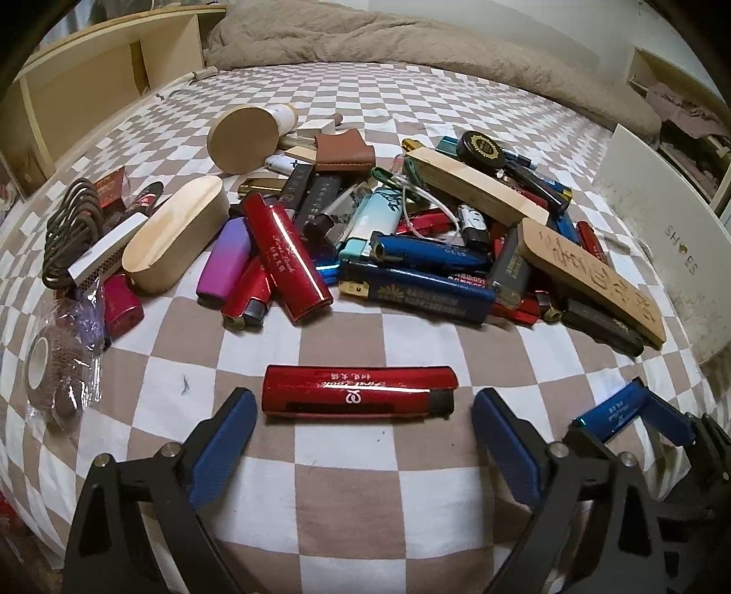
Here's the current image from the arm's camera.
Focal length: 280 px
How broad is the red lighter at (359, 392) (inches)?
0.8 inches
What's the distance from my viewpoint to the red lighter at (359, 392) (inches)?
4.1 inches
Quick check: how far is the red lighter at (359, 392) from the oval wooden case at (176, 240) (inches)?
5.0 inches
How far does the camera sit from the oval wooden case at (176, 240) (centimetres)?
12.8 centimetres
